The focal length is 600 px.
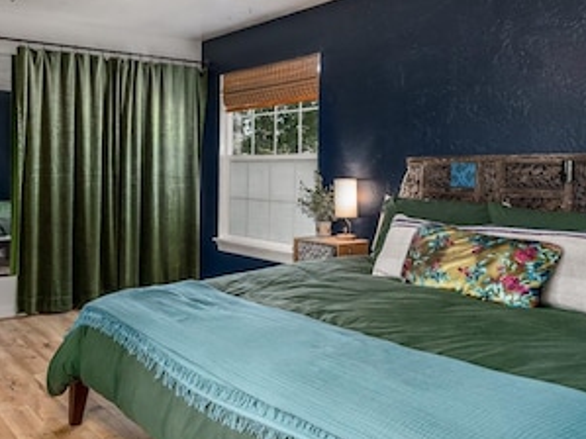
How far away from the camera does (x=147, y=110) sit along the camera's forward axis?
16.8ft

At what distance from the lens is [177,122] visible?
5337mm

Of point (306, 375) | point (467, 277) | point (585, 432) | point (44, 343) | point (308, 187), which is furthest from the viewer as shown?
point (308, 187)

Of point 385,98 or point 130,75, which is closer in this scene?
point 385,98

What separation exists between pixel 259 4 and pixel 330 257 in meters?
1.97

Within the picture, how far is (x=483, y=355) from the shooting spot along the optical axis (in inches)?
79.4

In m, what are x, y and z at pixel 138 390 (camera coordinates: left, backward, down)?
(0.59, -2.23, 0.65)

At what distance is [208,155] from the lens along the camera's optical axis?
220 inches

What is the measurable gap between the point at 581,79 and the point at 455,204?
85 centimetres

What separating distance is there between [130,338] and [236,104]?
10.8 ft

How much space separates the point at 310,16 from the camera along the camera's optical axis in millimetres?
4648

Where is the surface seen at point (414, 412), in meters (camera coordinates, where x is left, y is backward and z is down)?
(-0.27, -1.54, 0.46)

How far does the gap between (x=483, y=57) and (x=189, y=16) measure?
2234 mm

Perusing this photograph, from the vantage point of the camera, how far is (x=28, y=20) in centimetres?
449

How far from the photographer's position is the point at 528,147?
11.7 feet

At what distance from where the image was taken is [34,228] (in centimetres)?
447

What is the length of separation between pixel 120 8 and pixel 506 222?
3068mm

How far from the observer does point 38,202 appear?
4524 millimetres

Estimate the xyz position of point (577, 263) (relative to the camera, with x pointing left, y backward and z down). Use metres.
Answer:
(-1.15, -2.85, 0.18)

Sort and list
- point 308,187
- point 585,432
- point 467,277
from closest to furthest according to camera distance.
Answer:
point 585,432 → point 467,277 → point 308,187

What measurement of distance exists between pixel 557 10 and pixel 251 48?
2445 millimetres

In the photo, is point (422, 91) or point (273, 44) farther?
point (273, 44)

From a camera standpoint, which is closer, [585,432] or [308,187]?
[585,432]
